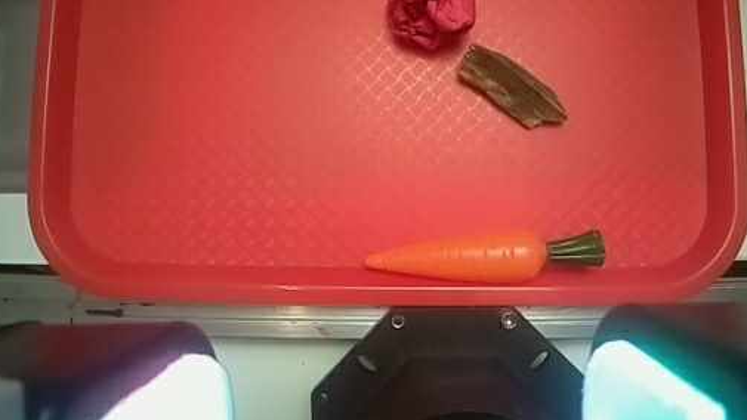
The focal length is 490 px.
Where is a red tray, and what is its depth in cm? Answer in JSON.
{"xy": [386, 274], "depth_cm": 27.4}
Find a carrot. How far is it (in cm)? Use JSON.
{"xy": [468, 253], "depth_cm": 26.0}
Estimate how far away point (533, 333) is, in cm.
25.3
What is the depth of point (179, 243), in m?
0.287
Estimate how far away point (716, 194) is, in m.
0.274
